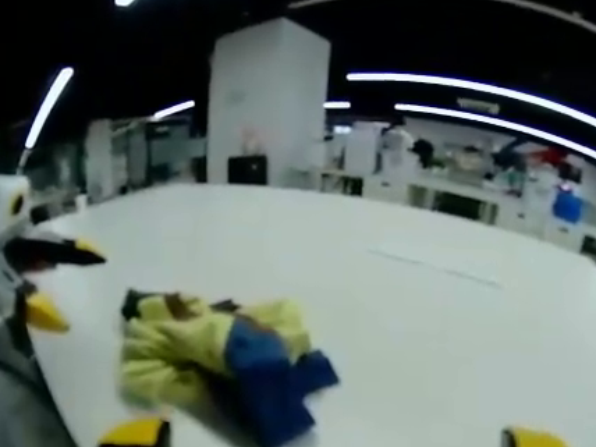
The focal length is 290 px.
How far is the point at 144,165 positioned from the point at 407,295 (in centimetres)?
624.1

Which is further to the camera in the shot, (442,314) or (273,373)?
(442,314)

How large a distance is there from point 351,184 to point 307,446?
325.1 cm

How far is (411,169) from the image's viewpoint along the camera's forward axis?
8.235 ft

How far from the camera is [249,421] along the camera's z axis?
0.169 m

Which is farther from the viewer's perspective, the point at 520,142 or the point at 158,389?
the point at 520,142

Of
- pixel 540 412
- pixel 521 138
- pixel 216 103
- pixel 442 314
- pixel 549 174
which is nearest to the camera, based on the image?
pixel 540 412

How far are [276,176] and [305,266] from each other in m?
2.584

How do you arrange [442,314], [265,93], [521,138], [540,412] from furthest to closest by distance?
1. [521,138]
2. [265,93]
3. [442,314]
4. [540,412]

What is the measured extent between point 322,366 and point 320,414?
0.179ft

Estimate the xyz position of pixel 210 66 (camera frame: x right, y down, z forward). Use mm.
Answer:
(-1075, -1969, 3094)

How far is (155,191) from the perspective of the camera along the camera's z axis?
1635mm

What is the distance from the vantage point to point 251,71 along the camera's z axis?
285.8 centimetres

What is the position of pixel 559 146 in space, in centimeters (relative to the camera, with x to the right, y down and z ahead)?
(563.0, -221.6, 449.4)

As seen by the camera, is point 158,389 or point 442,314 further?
point 442,314

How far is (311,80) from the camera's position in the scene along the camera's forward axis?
3.206 metres

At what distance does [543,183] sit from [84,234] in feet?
9.648

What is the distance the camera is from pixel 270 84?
278.4 centimetres

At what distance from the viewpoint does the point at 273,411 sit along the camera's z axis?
17.2cm

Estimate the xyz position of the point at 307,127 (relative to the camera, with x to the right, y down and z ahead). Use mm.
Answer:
(82, -1134, 3297)

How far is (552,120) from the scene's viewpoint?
438.0cm

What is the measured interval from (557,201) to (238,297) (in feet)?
8.851

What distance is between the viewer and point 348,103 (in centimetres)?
602.2
